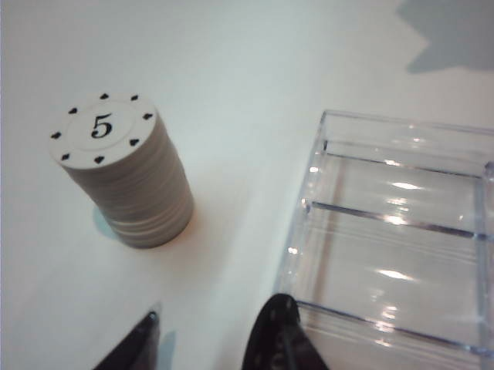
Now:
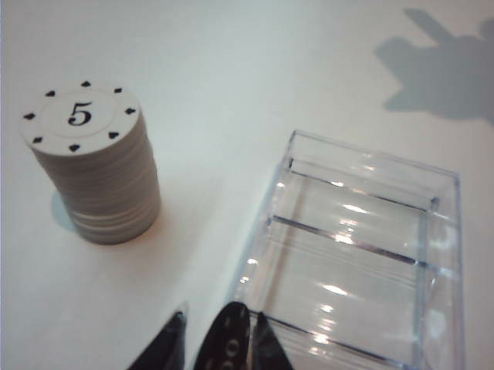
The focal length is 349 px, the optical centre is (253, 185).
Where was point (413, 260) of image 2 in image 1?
[471, 234]
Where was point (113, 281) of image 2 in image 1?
[159, 285]
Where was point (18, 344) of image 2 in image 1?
[76, 355]
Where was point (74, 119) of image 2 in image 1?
[96, 131]
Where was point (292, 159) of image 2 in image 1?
[326, 141]
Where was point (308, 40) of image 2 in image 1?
[329, 12]
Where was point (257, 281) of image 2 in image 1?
[302, 271]
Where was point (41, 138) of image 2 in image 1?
[68, 154]
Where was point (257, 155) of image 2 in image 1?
[287, 141]
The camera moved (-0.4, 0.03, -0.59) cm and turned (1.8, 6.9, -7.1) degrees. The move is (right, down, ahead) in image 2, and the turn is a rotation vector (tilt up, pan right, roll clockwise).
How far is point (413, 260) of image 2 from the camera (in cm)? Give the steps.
Same point in image 1: (471, 234)
Lens distortion: small
With the camera's turn undone = (471, 234) rotated by (-1.8, -6.9, 7.1) degrees = (410, 264)
Disparity in y = 264 − 260 = 4 px, too small to triangulate
Depth ≈ 15.4 cm
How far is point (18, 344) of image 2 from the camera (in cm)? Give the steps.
Same point in image 1: (76, 355)
Lens distortion: small
With the camera's turn undone = (76, 355) rotated by (-1.8, -6.9, 7.1) degrees = (-7, 354)
Disparity in x = -7 − 18 = -25 px
Pixels from centre = -7 − 253 = -260 px
Depth = (focal length × move right − pixels from centre × move ahead) ÷ disparity = (349 × (-0.4) − (-260) × (-0.59)) ÷ (-25) = (-139.6 − 153.4) ÷ (-25) = -293 ÷ (-25) = 11.7 cm
